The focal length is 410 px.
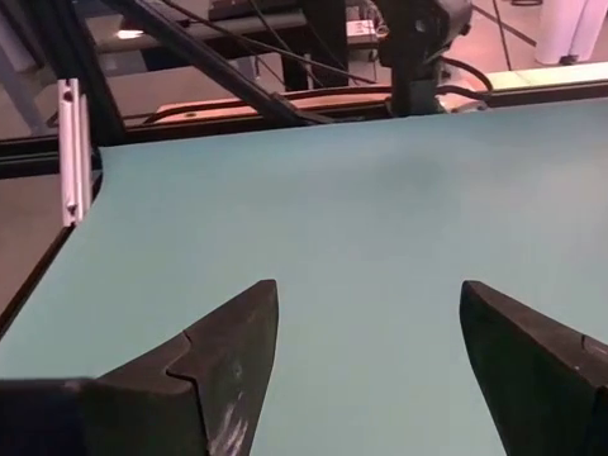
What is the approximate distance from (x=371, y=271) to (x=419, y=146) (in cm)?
18.8

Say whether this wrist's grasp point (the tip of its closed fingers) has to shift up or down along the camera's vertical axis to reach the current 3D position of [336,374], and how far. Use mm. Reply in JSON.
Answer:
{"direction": "down", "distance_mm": 73}

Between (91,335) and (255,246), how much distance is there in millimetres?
138

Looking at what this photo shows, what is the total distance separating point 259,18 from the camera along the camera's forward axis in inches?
28.71

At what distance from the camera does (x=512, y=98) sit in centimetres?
49.3

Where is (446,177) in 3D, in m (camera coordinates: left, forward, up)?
(-0.142, 0.397, 0.050)

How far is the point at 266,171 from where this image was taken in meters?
0.428

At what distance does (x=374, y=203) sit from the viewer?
1.250 feet

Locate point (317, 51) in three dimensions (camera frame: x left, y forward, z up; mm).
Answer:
(-26, 775, 335)

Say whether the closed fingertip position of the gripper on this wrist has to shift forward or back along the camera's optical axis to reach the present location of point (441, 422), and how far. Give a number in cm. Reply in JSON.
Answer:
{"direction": "forward", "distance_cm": 11.4}

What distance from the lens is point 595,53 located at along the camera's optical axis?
2.634 metres

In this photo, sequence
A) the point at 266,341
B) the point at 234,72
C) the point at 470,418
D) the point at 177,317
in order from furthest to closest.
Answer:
the point at 234,72 → the point at 177,317 → the point at 470,418 → the point at 266,341

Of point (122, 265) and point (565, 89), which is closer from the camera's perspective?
point (122, 265)

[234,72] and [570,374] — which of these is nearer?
[570,374]

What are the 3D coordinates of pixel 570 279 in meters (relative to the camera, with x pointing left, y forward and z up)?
(-0.196, 0.286, -0.038)

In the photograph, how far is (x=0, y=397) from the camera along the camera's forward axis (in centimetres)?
3.6

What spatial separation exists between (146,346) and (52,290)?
11.5 cm

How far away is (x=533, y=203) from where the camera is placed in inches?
14.04

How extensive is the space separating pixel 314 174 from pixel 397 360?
0.724 feet

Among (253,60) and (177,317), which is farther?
(253,60)

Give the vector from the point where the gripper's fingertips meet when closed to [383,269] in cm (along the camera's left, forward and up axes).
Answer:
(-4.5, 21.0, -1.3)

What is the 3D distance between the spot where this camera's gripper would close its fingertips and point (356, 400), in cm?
15.6

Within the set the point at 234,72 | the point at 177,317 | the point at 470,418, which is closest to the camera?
the point at 470,418

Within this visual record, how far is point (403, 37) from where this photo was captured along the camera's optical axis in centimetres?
42.2

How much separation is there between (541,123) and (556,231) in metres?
0.185

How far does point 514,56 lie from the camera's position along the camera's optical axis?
2832mm
